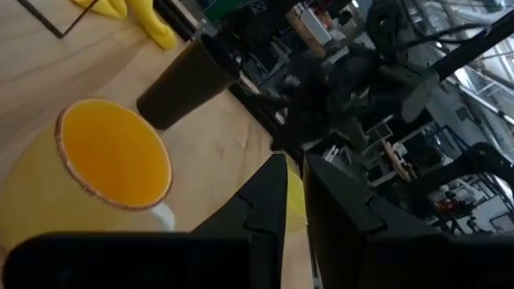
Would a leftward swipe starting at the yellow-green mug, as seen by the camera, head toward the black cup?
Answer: No.
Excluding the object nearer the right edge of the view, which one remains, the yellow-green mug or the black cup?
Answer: The yellow-green mug.
